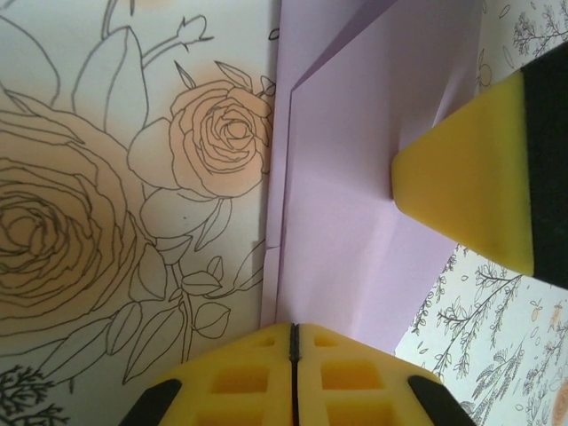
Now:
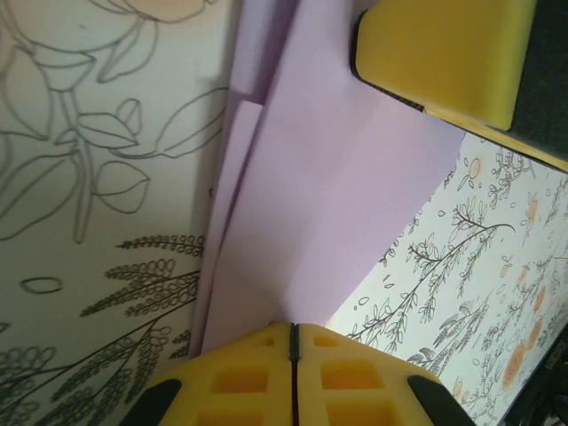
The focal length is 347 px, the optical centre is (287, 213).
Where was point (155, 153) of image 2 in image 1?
[233, 289]
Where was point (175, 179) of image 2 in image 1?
[247, 305]
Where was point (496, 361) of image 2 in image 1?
[541, 403]
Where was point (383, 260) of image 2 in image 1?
[416, 330]
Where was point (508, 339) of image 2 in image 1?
[550, 379]
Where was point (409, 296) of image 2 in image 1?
[443, 357]
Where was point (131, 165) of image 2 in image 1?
[218, 303]
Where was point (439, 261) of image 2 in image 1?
[468, 319]
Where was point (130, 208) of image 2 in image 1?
[218, 334]
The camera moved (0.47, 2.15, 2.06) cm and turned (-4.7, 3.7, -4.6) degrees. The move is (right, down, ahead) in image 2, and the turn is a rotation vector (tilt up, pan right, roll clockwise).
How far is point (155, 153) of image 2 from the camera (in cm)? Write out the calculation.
Match in image 1: (233, 289)
Lens distortion: small
Without the rotation = (233, 289) rotated by (4.7, -3.7, 4.6) degrees = (206, 255)
Disparity in y = 255 - 153 = 102 px
Pixels from centre = 255 - 213 = 42 px
Depth = (focal length * move down - pixels from centre * move ahead) / disparity = (347 * 2.15 - 42 * 2.06) / 102 = (746.05 - 86.52) / 102 = 659.53 / 102 = 6.5 cm
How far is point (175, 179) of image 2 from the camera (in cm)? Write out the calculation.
Match in image 1: (247, 305)
Lens distortion: small
Without the rotation = (247, 305) rotated by (4.7, -3.7, 4.6) degrees = (219, 272)
Disparity in y = 272 - 179 = 93 px
Pixels from centre = 272 - 213 = 59 px
Depth = (focal length * move down - pixels from centre * move ahead) / disparity = (347 * 2.15 - 59 * 2.06) / 93 = (746.05 - 121.54) / 93 = 624.51 / 93 = 6.7 cm
